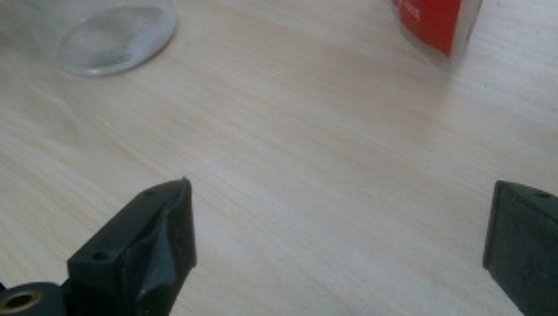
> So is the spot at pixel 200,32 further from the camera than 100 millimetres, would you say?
Yes
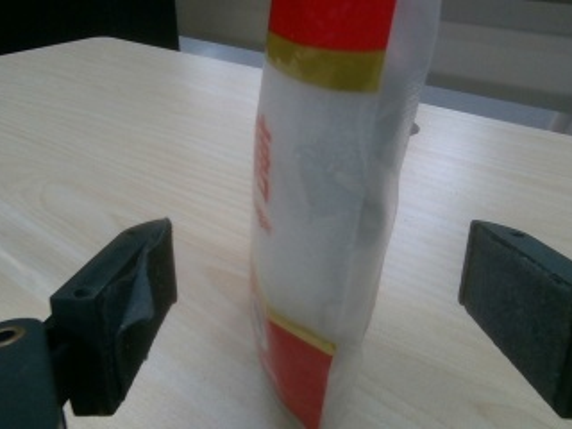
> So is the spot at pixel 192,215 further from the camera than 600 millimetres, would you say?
No
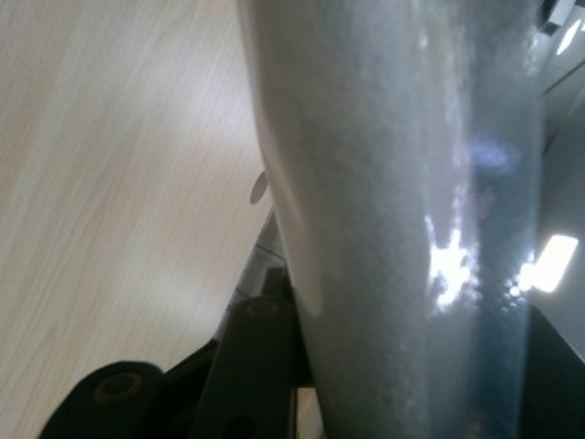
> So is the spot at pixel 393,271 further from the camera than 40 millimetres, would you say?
Yes
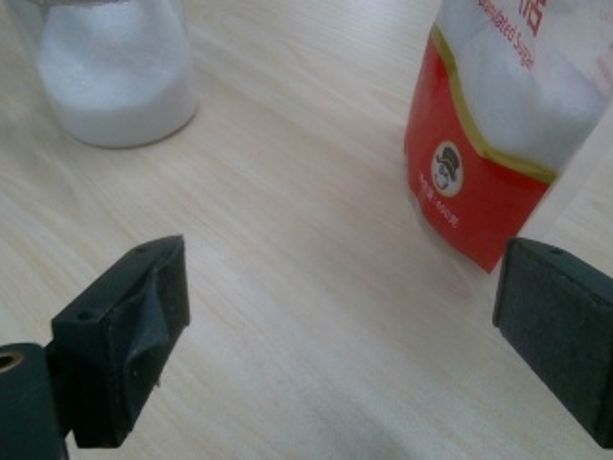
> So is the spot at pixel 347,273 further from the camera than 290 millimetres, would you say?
No
